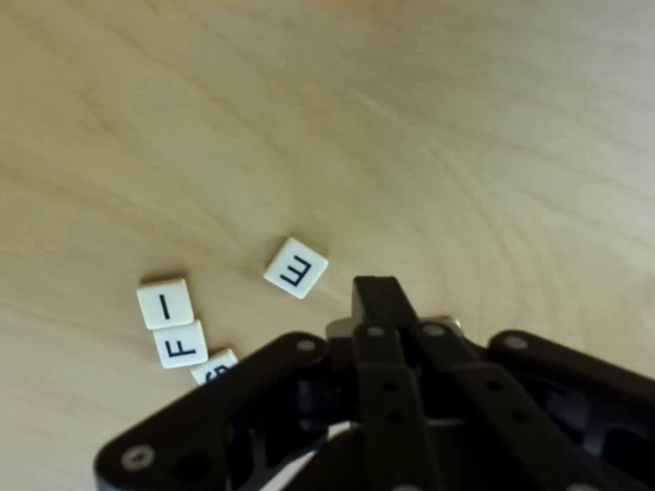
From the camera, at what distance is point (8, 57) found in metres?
0.15

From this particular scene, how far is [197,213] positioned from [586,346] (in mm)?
176

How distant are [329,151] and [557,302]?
11.7 centimetres

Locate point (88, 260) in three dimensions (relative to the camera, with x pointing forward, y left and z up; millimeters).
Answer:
(182, 90, -6)

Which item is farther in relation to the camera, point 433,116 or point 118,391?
point 118,391

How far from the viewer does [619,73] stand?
0.19 m

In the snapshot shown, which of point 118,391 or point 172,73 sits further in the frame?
point 118,391

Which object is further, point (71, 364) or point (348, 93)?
point (71, 364)

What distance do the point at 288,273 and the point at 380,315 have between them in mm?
59

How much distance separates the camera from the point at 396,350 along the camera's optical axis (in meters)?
0.12

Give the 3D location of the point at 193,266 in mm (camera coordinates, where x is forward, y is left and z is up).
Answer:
(189, 52, -8)

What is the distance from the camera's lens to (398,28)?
16.9 cm

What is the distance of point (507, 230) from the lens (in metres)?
0.20

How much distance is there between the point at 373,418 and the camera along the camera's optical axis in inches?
3.52

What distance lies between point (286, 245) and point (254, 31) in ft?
0.25

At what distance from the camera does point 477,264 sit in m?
0.21

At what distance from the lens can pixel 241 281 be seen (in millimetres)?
194
